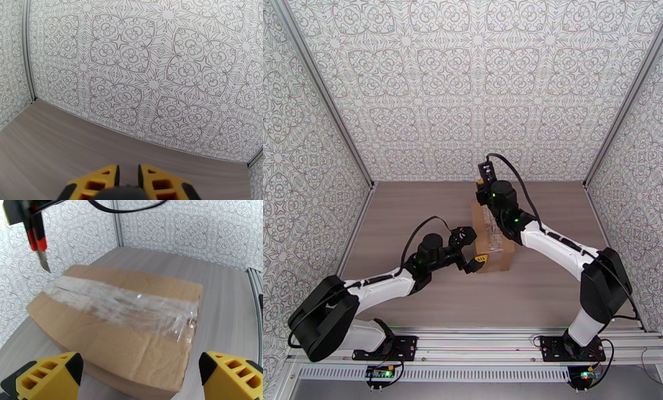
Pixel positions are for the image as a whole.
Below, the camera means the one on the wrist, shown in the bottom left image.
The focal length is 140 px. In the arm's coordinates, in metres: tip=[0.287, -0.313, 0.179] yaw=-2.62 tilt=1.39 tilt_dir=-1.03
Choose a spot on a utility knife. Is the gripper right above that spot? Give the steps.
Utility knife: at (39, 249)
Spot straight below the gripper: (148, 397)
Gap right in the picture ≈ -0.125 m
Gap up in the picture ≈ 0.104 m
Picture right, in the arm's axes = (cos(yaw), sin(yaw)) = (cos(-2.62), sin(-2.62)) = (-0.867, -0.498)
Picture up, in the arm's axes = (-sin(yaw), cos(yaw)) = (0.498, -0.867)
Move = gap right × picture right + gap up × picture up = -0.125 × (-0.867, -0.498) + 0.104 × (0.498, -0.867) = (0.160, -0.028) m
Goal = tip + move = (0.287, -0.313) + (0.160, -0.028) = (0.447, -0.341) m
Distance to move = √(0.160² + (-0.028)²) = 0.162 m
Lined up (within 0.02 m)? 0.162 ≥ 0.02, so no
